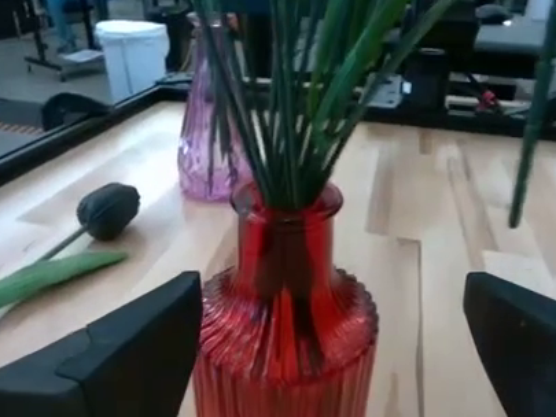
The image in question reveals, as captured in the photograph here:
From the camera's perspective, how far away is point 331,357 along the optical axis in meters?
0.12

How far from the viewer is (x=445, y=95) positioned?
0.56 metres

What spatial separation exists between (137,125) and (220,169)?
0.22m

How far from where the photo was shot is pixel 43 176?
1.364 ft

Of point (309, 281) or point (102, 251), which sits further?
point (102, 251)

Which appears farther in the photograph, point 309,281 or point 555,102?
point 555,102

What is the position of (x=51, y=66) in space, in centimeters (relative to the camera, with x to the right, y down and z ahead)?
(-201.3, -126.3, 402.4)

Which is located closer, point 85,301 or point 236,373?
point 236,373

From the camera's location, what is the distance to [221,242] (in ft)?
1.06

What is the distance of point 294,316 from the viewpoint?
4.60 inches

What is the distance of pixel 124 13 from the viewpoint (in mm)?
4457

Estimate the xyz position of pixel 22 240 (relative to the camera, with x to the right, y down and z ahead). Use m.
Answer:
(-0.182, 0.023, 0.323)

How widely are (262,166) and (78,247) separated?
0.25 meters

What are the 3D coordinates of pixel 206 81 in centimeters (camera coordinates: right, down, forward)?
(-5.5, -9.9, 34.9)

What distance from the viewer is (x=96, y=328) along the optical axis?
0.246 ft

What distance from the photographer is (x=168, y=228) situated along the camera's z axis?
0.34 metres

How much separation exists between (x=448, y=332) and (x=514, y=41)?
0.75m

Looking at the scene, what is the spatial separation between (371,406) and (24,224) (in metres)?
0.28

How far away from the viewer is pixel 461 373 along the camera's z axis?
0.22 metres

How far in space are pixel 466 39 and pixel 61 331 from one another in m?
0.51

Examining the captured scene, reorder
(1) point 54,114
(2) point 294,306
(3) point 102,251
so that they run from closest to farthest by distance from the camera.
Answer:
(2) point 294,306 < (3) point 102,251 < (1) point 54,114

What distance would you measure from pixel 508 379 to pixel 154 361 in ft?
0.23

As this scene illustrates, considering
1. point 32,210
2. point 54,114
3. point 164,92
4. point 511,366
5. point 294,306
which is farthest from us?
point 164,92
